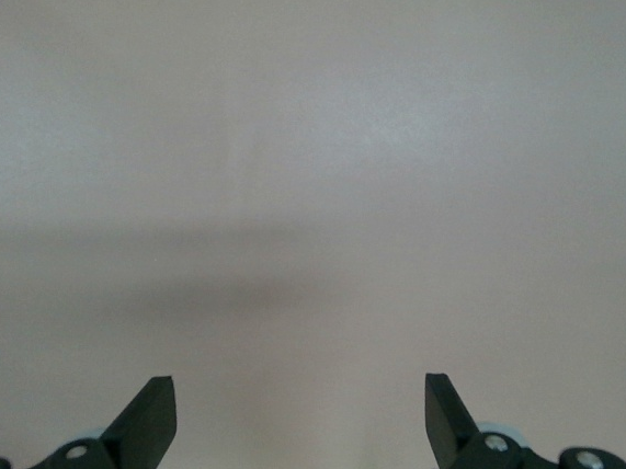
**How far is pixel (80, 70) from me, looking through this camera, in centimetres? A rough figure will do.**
around 59 cm

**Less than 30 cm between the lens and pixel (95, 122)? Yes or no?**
no

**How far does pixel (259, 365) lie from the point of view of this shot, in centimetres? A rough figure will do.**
around 66 cm

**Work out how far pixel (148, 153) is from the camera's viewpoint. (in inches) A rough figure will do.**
around 24 in

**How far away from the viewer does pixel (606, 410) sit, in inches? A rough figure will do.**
around 26 in

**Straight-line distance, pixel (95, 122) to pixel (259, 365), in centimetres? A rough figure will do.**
around 43 cm

